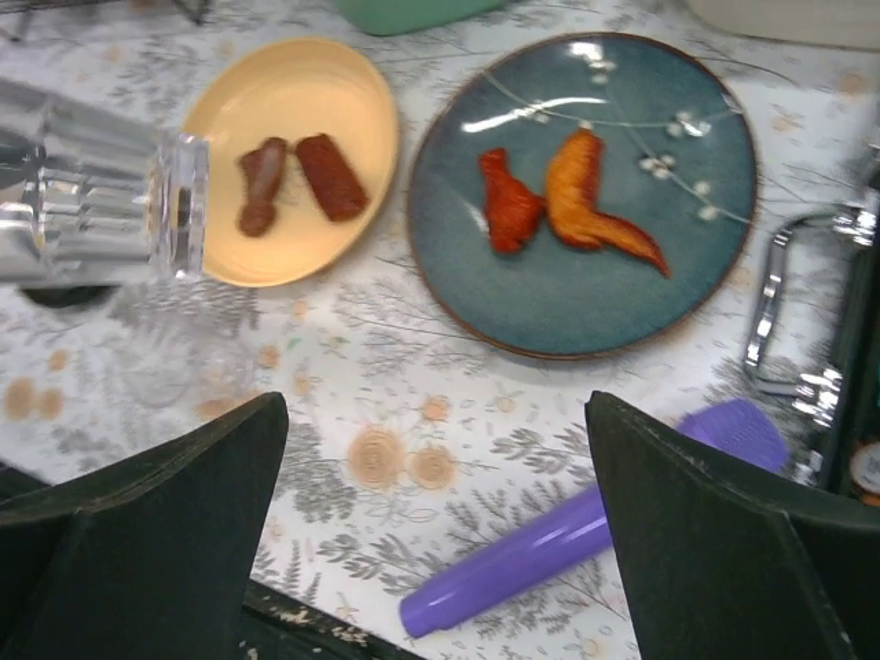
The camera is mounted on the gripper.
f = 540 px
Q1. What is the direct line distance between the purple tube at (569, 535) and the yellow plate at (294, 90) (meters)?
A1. Best guess: 0.386 m.

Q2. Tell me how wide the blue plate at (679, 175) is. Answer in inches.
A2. That'd be about 8.2 in.

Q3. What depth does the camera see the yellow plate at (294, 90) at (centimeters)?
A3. Estimated at 43.3 cm.

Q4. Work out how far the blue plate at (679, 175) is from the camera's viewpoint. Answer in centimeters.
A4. Maybe 32.5 cm.

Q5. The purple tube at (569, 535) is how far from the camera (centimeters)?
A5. Depth: 29.1 cm.

